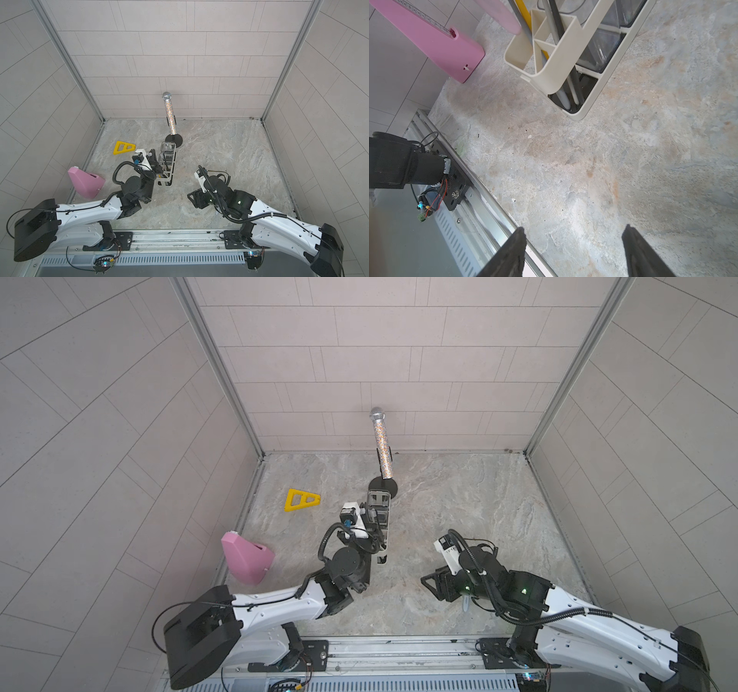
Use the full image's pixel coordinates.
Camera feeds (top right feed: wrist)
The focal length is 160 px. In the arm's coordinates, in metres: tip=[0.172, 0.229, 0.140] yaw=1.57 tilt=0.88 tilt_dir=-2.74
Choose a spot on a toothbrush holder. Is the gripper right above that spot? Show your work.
Toothbrush holder: at (563, 64)
Where the gripper would land: (619, 216)
Offset right in the picture ~ -0.030 m
Offset up in the picture ~ 0.154 m
Picture right, in the arm's axes = (cos(yaw), sin(yaw)) = (cos(1.57), sin(1.57)) = (0.001, 1.000)
Picture up, in the arm's axes = (-sin(yaw), cos(yaw)) = (-1.000, 0.001)
Move = offset right * picture right + offset up * picture up = -0.030 * (0.001, 1.000) + 0.154 * (-1.000, 0.001) = (-0.154, -0.030) m
Target = tip + move = (0.172, 0.229) + (-0.154, -0.030) = (0.018, 0.199) m
Distance to move = sqrt((-0.154)**2 + (-0.030)**2) = 0.157 m
Lined up (within 0.02 m)? 0.157 >= 0.02, so no
